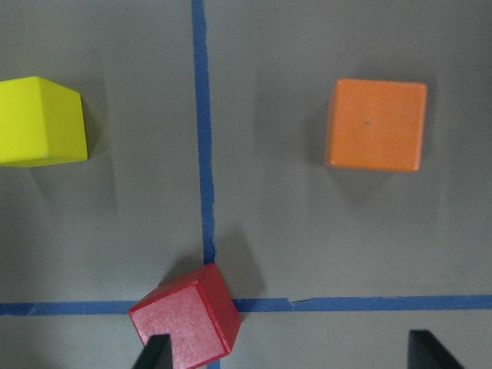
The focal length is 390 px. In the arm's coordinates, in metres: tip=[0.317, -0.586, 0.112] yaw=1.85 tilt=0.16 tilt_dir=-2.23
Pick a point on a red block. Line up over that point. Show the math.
Red block: at (192, 309)
Going straight down, the gripper lands at: (292, 285)
Offset right in the picture ≈ -0.058 m
Offset up in the picture ≈ -0.004 m
Picture right, in the arm's axes = (cos(yaw), sin(yaw)) = (cos(1.85), sin(1.85)) = (-0.276, 0.961)
Picture up, in the arm's axes = (-sin(yaw), cos(yaw)) = (-0.961, -0.276)
Move = offset right · picture right + offset up · picture up = -0.058 · (-0.276, 0.961) + (-0.004) · (-0.961, -0.276) = (0.020, -0.055) m
Target = tip + move = (0.317, -0.586) + (0.020, -0.055) = (0.337, -0.641) m
Length of the move = √(0.020² + (-0.055)²) = 0.059 m
Lined up before the move (within 0.02 m)? 0.059 ≥ 0.02, so no
